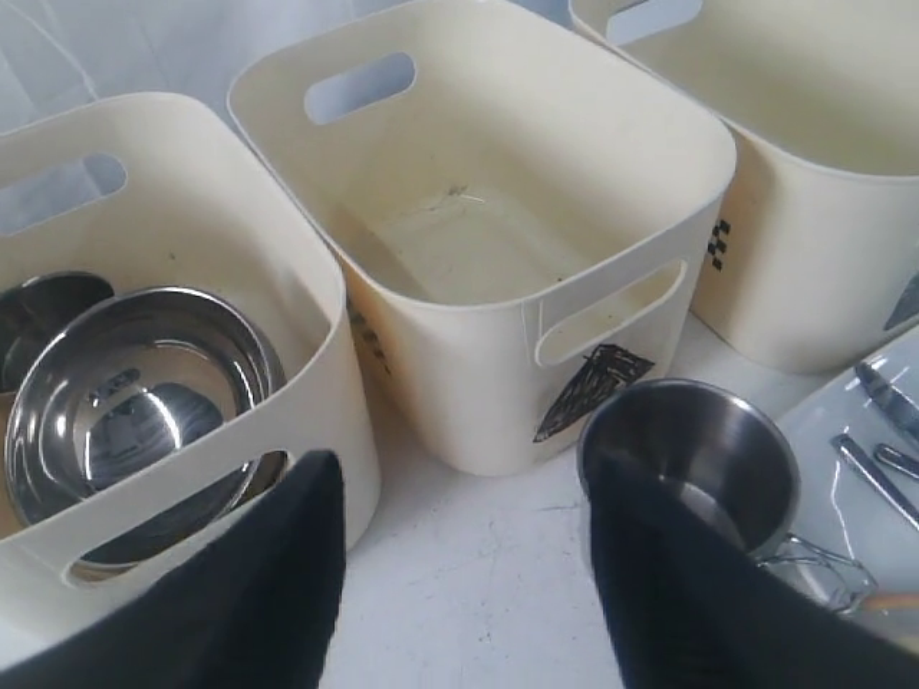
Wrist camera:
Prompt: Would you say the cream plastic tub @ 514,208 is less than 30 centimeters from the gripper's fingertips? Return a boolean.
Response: false

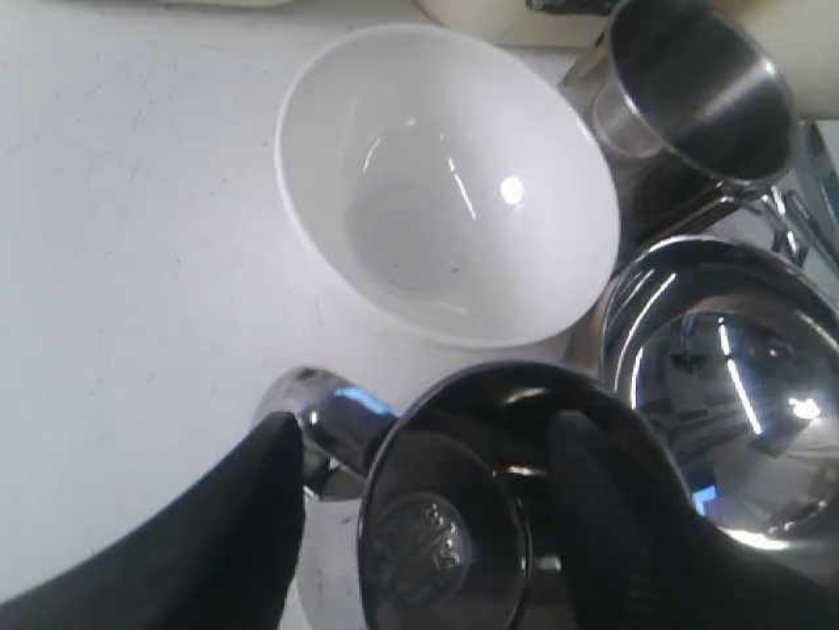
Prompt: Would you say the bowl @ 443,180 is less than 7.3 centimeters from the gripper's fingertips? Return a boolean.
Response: false

